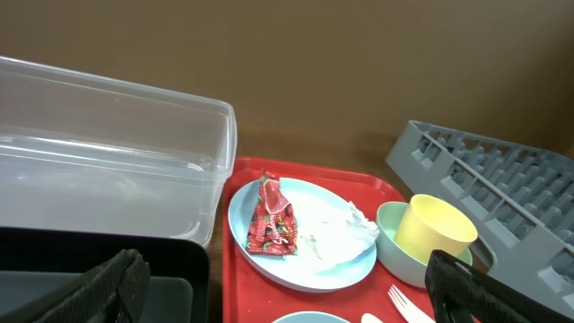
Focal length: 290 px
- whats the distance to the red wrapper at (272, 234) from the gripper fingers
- roughly 24.6 centimetres
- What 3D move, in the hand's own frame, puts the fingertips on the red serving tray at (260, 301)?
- left by 2.5 centimetres, down by 16.4 centimetres, forward by 11.7 centimetres
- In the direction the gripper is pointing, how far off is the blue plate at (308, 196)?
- roughly 29.4 centimetres
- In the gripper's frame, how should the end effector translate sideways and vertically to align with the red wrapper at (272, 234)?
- left by 1.8 centimetres, down by 15.0 centimetres
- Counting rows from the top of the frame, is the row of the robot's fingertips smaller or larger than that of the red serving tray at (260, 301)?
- smaller
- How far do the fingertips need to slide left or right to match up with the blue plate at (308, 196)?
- right by 3.0 centimetres
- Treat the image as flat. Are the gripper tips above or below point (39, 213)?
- below
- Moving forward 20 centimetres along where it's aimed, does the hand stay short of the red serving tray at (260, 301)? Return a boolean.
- false
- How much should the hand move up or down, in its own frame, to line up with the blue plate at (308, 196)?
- down by 16.1 centimetres
